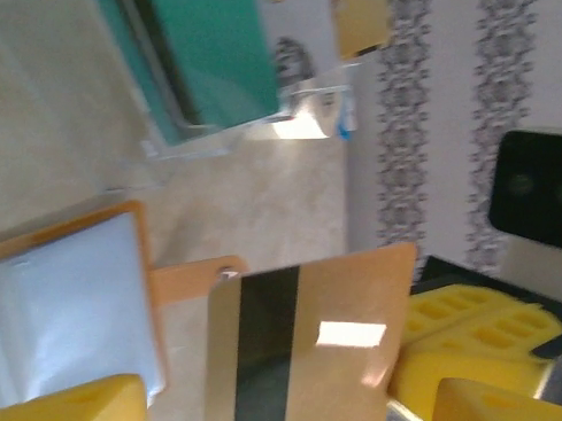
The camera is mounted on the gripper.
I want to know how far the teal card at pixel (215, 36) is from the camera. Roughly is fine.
I'd say 17 centimetres.
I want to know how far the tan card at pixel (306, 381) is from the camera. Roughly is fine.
I'd say 9 centimetres.
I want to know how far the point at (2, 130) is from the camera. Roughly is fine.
I'd say 15 centimetres.
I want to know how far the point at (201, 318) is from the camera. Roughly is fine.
I'd say 28 centimetres.
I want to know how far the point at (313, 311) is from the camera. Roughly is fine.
I'd say 9 centimetres.
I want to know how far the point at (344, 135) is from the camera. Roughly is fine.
I'd say 61 centimetres.
